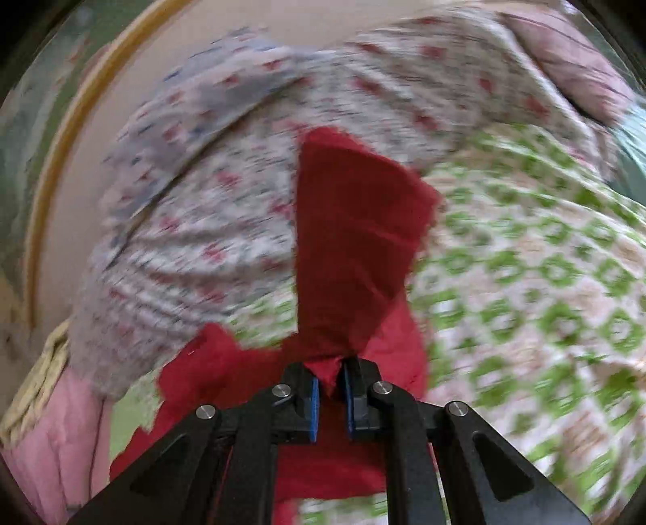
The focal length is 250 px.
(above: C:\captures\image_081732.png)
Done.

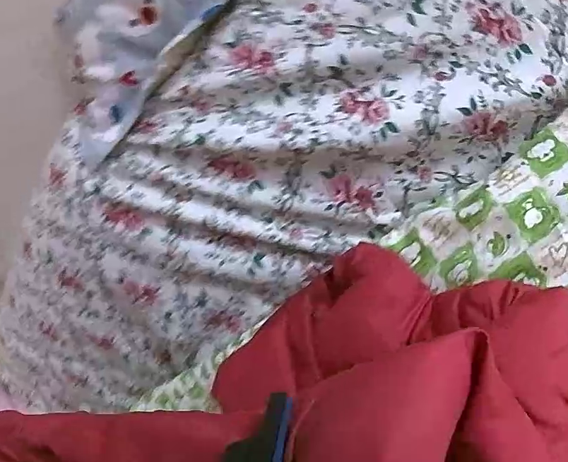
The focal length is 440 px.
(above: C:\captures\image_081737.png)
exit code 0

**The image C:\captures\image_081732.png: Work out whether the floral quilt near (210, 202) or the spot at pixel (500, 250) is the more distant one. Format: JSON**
{"estimate": "floral quilt near (210, 202)"}

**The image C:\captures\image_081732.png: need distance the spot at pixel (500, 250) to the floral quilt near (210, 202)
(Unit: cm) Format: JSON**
{"estimate_cm": 44.5}

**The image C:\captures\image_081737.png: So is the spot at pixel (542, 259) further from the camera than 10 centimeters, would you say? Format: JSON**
{"estimate": true}

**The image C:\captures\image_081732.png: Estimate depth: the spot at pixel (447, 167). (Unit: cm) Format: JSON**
{"estimate_cm": 34.3}

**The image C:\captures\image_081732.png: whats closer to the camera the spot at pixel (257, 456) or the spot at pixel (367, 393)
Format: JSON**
{"estimate": "spot at pixel (257, 456)"}

